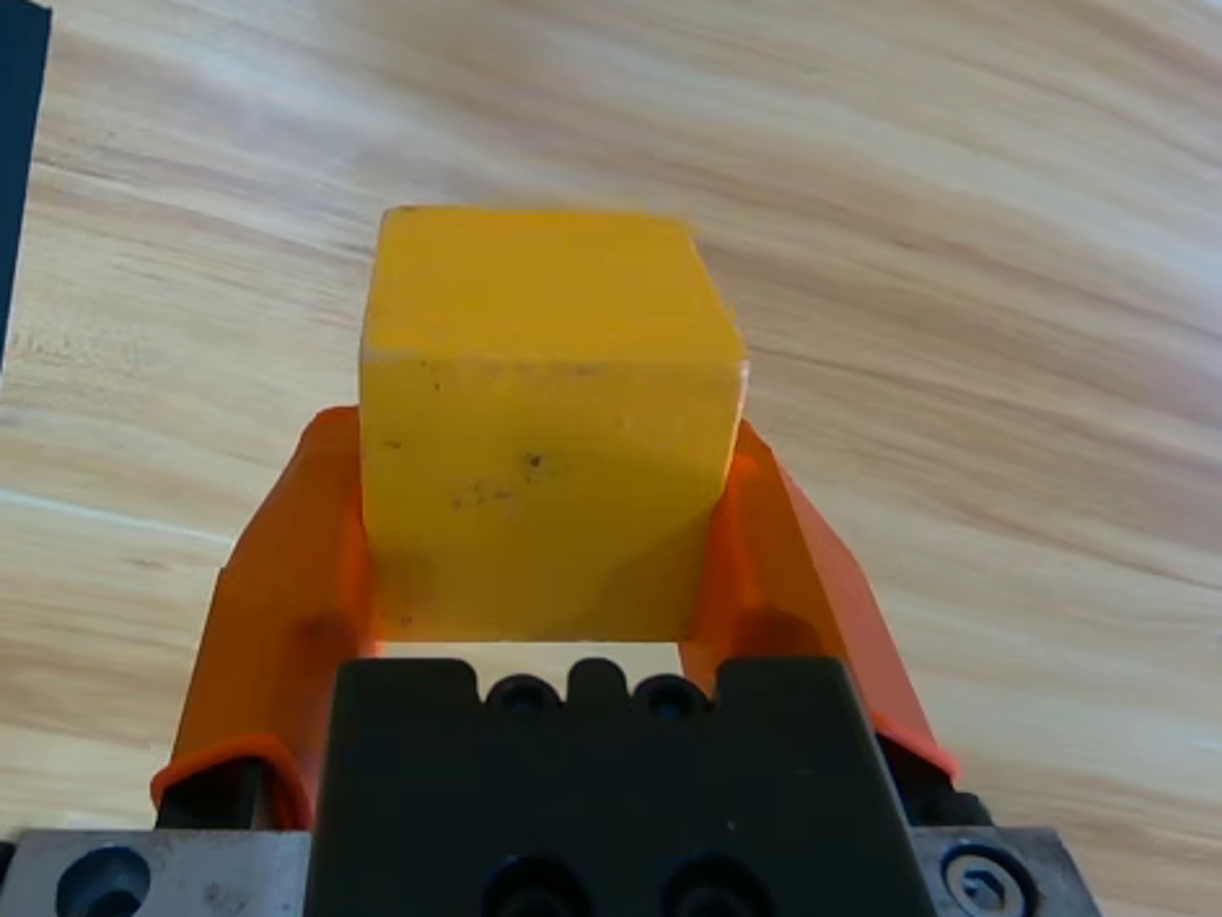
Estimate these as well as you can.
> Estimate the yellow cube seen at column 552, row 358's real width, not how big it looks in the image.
41 mm
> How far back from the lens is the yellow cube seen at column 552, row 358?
106 mm
